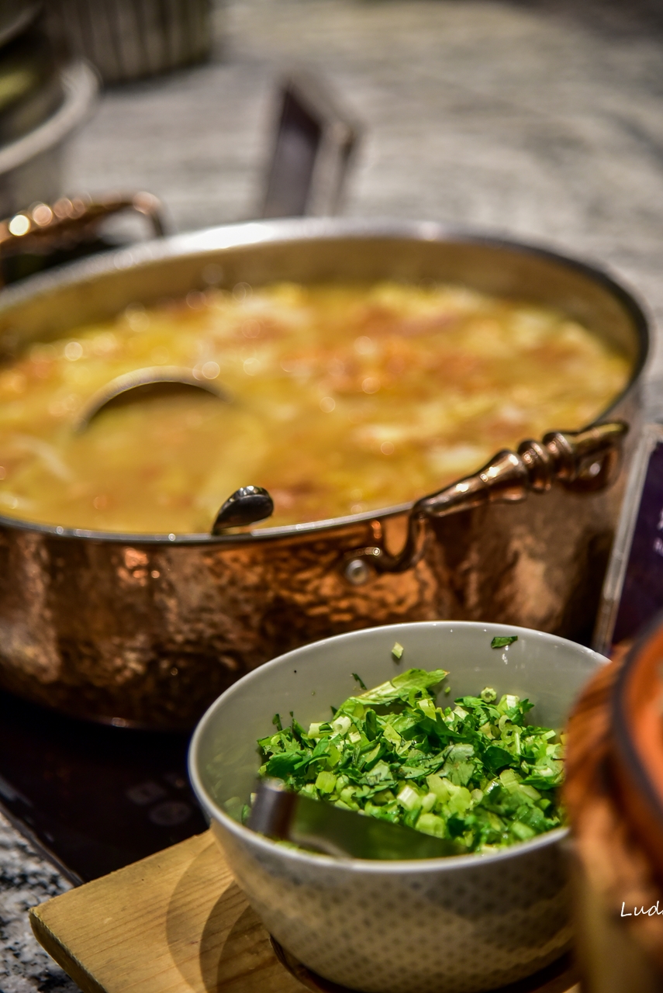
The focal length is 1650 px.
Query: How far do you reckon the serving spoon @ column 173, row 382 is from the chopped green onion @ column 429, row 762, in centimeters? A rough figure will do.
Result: 36
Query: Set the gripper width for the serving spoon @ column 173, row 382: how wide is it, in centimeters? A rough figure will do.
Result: 8
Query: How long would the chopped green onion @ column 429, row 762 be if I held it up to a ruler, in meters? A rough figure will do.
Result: 0.09
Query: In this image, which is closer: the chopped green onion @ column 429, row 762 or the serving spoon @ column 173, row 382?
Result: chopped green onion
